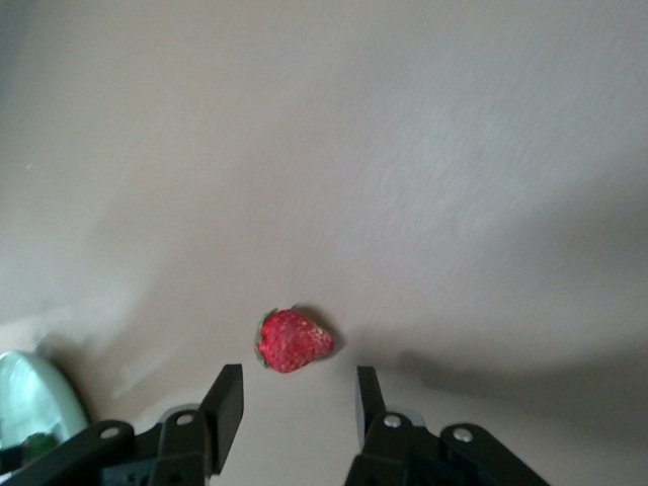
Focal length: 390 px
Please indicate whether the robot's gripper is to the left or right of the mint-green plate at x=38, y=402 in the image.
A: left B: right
B

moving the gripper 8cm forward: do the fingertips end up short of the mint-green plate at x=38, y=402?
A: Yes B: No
A

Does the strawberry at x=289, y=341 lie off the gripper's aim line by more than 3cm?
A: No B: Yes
A

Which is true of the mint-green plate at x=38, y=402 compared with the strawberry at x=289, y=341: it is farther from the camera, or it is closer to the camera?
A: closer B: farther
B

